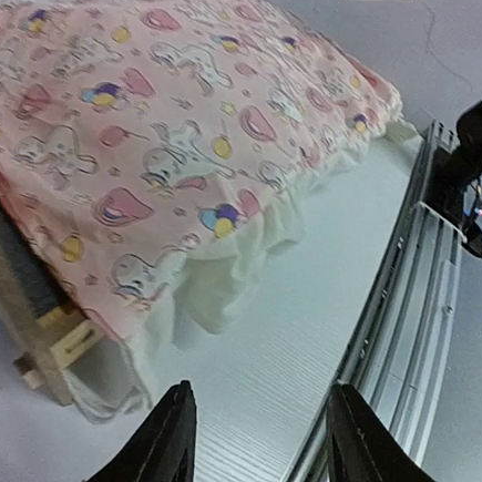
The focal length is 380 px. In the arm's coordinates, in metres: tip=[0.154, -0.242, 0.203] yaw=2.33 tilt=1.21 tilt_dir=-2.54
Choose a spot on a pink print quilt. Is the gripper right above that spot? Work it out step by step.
Pink print quilt: at (139, 126)
Where the gripper would land: (161, 452)
Offset right in the image ≈ -0.065 m
Offset up in the image ≈ 0.174 m
Image right, in the arm's axes = (cos(yaw), sin(yaw)) = (cos(2.33), sin(2.33)) = (-0.688, 0.725)
Image up, in the arm's axes = (-sin(yaw), cos(yaw)) = (-0.725, -0.688)
Move = offset right · image right + offset up · image up = -0.065 · (-0.688, 0.725) + 0.174 · (-0.725, -0.688) = (-0.081, -0.167) m
Target = tip + move = (0.154, -0.242) + (-0.081, -0.167) = (0.073, -0.409) m
Length of the move = √((-0.081)² + (-0.167)²) = 0.186 m
Lined up (within 0.02 m)? 0.186 ≥ 0.02, so no
